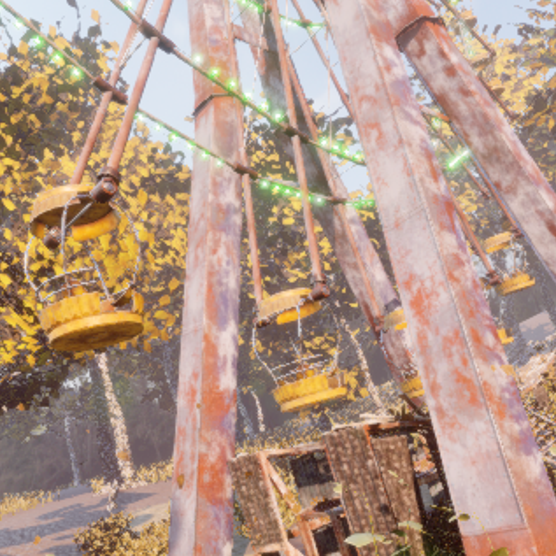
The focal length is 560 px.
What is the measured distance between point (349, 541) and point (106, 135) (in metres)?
46.2

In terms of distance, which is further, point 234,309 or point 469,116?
point 469,116

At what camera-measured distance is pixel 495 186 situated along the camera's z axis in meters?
19.3

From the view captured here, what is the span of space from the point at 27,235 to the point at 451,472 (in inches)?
527

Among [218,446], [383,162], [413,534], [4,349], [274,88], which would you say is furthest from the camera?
[274,88]

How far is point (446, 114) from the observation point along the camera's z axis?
19.5 meters

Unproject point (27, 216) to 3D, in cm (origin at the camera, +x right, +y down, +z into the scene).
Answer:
(-718, -174, 1591)

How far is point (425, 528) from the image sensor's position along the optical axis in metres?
10.7

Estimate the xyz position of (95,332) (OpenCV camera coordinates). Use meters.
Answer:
(-3.05, 0.91, 9.27)

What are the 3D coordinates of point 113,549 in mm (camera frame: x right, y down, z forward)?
(-6932, 11414, 23063)

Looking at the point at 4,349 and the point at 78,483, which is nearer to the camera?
the point at 4,349

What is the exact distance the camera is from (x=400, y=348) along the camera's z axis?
76.5 ft

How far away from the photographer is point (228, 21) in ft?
61.0

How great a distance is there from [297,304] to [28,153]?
51.5ft

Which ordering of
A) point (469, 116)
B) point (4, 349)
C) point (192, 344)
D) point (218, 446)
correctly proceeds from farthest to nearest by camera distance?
1. point (469, 116)
2. point (4, 349)
3. point (192, 344)
4. point (218, 446)

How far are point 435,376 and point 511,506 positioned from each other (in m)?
2.40

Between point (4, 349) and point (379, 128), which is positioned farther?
point (4, 349)

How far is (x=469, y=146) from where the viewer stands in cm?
1928

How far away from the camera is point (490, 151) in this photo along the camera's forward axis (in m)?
19.0

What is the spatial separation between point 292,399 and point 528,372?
1047 centimetres

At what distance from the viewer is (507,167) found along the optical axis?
18.9 meters

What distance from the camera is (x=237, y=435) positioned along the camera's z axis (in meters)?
75.7

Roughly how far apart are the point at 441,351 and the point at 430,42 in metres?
12.7
